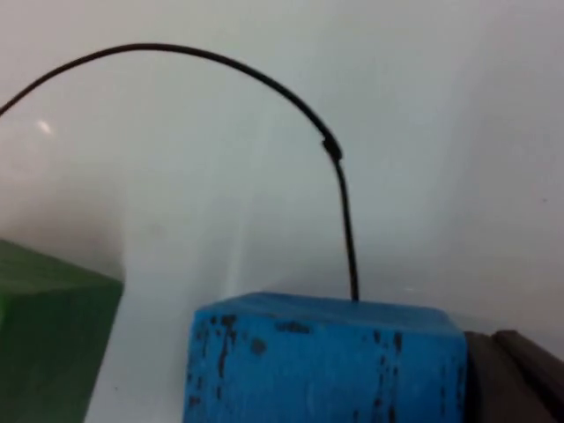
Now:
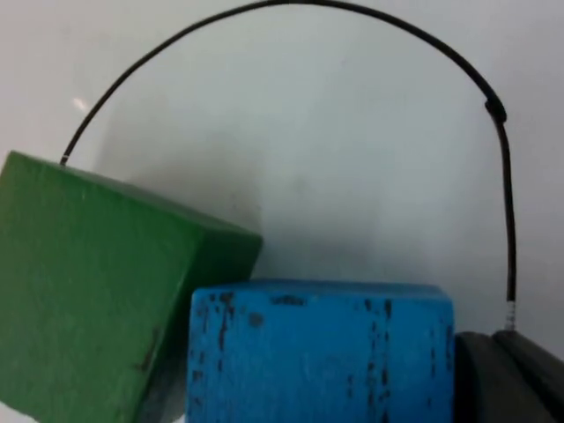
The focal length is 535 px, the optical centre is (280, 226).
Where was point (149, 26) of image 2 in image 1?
[5, 79]
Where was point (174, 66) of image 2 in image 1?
[30, 117]
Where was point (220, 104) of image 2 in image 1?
[76, 152]
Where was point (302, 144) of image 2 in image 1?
[157, 188]
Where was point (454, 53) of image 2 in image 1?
[291, 94]
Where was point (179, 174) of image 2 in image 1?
[39, 224]
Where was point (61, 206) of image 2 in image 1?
out of view
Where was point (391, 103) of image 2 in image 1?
[238, 145]
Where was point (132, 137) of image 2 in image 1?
out of view
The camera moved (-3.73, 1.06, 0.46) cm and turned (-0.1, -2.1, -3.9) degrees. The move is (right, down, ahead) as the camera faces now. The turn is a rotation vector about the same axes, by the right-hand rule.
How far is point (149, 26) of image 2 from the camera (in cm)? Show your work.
Same point in image 1: (5, 79)
Lens distortion: small
With the camera's turn undone = (5, 79) rotated by (0.1, 2.1, 3.9) degrees = (40, 63)
Shift in x = 40 - 149 = -109 px
Pixels from centre = 40 - 280 = -240 px
Depth = (focal length * move right - pixels from centre * move ahead) / shift = (535 * (-3.73) - (-240) * 0.46) / (-109) = (-1995.55 - (-110.4)) / (-109) = -1885.15 / (-109) = 17.3 cm
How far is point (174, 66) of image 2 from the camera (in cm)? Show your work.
Same point in image 1: (30, 117)
Lens distortion: small
With the camera's turn undone = (30, 117) rotated by (0.1, 2.1, 3.9) degrees = (61, 102)
Shift in x = 61 - 174 = -113 px
Pixels from centre = 61 - 280 = -219 px
Depth = (focal length * move right - pixels from centre * move ahead) / shift = (535 * (-3.73) - (-219) * 0.46) / (-113) = (-1995.55 - (-100.74)) / (-113) = -1894.81 / (-113) = 16.8 cm
